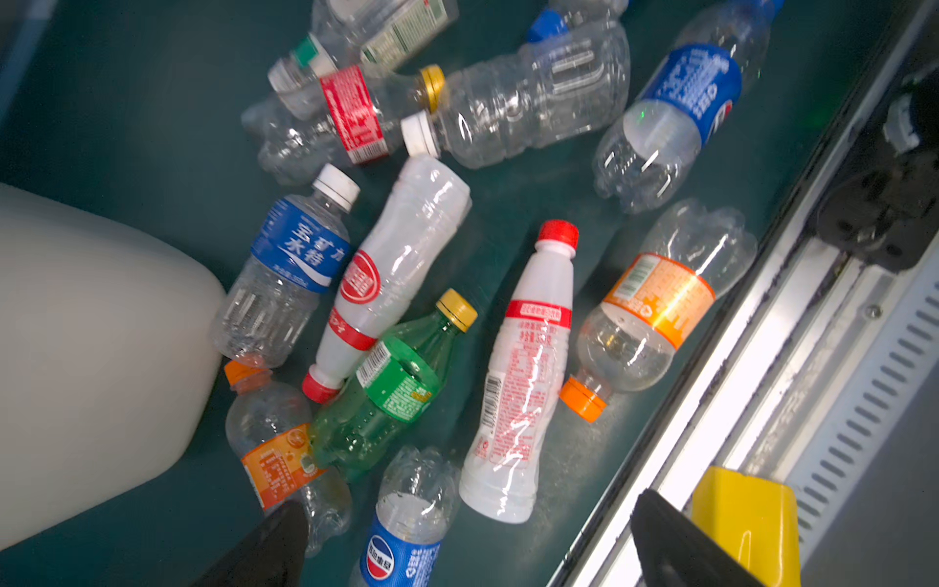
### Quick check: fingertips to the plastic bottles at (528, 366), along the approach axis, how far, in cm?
12.6

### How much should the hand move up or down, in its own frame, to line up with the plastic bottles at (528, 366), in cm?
down 3.7

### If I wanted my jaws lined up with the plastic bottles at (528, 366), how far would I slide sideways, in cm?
right 4.8

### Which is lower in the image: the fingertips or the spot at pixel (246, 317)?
the fingertips

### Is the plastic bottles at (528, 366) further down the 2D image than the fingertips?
no

